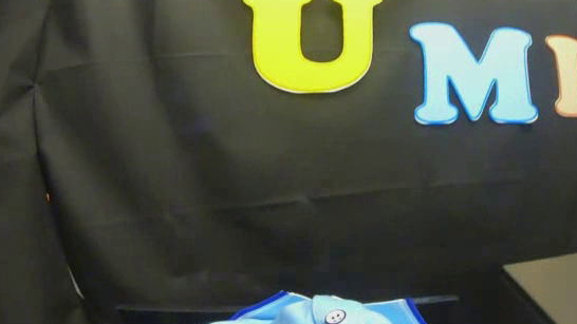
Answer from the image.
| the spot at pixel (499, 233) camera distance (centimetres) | 81.6 |
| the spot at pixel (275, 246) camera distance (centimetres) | 79.4 |
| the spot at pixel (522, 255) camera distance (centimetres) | 82.5 |
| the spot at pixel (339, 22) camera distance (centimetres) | 75.3 |
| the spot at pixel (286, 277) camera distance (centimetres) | 80.2 |
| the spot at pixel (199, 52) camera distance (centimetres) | 71.7 |
